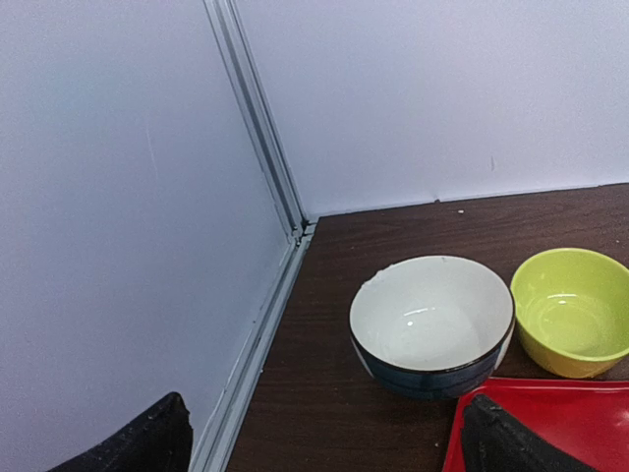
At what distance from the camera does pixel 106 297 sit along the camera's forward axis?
0.202m

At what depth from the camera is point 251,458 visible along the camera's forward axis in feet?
0.688

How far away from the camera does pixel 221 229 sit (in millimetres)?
361

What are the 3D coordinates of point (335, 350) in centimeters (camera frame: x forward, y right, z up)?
(28.3, 1.1, -9.3)

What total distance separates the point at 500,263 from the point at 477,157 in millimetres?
188

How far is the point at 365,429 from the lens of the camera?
0.695 ft

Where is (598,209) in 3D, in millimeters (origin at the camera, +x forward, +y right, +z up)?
(327, 358, 46)

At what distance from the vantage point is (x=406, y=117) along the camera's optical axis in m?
0.421

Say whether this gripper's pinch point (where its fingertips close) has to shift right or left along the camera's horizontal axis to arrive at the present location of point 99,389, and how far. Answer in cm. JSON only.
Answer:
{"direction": "left", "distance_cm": 15.6}

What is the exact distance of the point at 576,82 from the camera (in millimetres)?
326

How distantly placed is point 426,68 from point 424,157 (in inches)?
5.05

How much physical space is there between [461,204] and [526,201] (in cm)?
9.3

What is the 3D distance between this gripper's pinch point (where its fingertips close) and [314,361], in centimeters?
19.2

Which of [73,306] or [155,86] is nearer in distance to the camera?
[73,306]

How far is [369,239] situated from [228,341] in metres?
0.210

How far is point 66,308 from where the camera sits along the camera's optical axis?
168 millimetres

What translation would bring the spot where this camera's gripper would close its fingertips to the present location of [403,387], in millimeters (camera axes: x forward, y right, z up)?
(92, 48, -34)

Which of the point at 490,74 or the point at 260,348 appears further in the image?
the point at 490,74

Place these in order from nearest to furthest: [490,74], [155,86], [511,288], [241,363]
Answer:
[511,288] → [155,86] → [241,363] → [490,74]

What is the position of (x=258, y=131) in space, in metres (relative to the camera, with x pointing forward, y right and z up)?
(0.451, -0.093, 0.164)

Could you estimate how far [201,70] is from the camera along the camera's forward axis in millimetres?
339

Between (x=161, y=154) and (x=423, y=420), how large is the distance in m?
0.311

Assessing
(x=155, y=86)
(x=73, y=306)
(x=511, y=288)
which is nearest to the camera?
(x=73, y=306)

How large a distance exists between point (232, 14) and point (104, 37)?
0.226 m

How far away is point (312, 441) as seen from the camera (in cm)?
21.3

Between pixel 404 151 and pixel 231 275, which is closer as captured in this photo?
pixel 231 275

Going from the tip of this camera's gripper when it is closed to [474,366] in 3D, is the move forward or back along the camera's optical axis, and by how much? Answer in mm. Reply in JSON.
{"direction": "forward", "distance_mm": 72}
